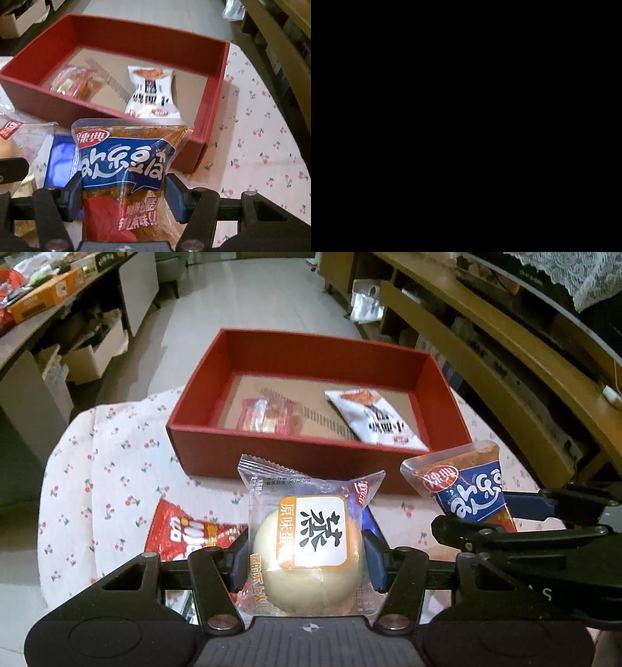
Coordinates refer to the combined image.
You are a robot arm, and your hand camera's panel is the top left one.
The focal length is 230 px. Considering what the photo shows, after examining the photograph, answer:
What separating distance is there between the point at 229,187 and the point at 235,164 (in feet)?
0.10

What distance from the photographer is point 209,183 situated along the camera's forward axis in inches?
10.00

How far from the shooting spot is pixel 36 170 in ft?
0.82

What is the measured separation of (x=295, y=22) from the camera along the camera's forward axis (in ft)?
1.07

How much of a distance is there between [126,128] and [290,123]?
50.1 centimetres

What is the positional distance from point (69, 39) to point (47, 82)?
9.9cm

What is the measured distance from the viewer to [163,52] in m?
0.36

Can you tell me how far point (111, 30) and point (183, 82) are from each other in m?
0.15

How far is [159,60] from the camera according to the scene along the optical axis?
0.38 metres

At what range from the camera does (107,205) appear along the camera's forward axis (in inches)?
4.43

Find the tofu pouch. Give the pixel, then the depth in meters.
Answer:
[125, 165], 0.119 meters

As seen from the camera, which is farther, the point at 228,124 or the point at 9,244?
the point at 228,124

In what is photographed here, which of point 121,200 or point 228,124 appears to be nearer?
point 121,200

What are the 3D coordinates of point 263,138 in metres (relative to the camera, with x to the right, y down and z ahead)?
(0.151, 0.017, 0.296)

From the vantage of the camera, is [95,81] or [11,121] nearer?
[11,121]

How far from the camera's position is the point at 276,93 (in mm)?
570

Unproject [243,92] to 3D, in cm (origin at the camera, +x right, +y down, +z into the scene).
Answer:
(14.1, -5.2, 34.7)

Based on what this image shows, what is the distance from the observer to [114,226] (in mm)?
108
